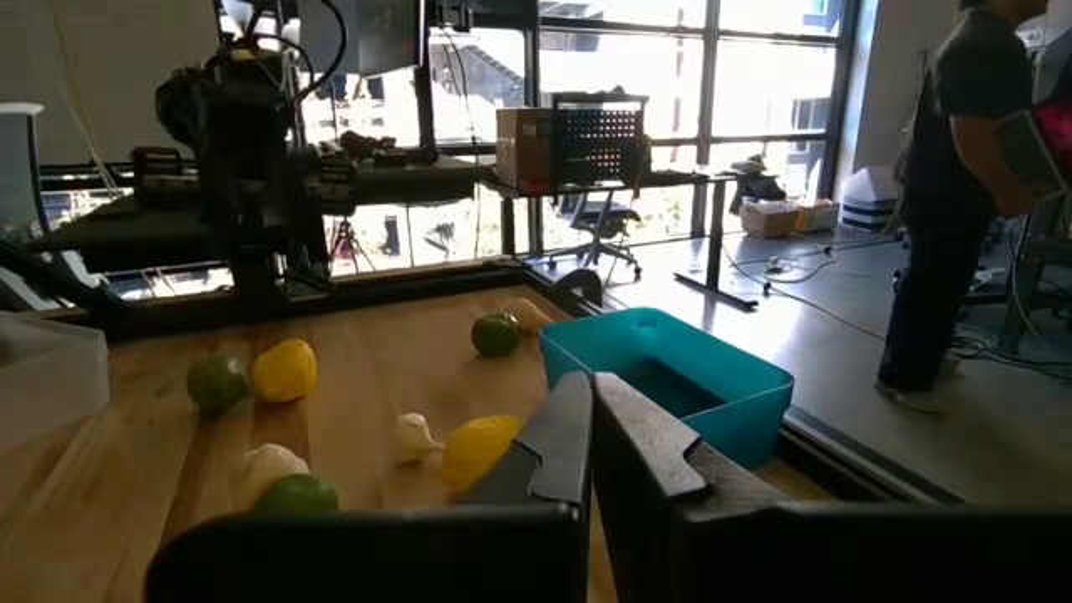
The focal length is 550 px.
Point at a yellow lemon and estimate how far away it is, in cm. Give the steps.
Position in the image: (285, 367)
Endpoints: (284, 342), (284, 401)
Size in the image = 401 - 342 = 59 px
Real size ≈ 5.2 cm
Distance = focal length × real size / size in the image = 550 × 5.2 / 59 = 48.5 cm
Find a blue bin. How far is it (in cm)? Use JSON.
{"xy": [612, 340], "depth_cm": 51.2}
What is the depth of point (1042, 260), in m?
2.586
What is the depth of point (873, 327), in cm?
287.6
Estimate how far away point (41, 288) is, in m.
0.589
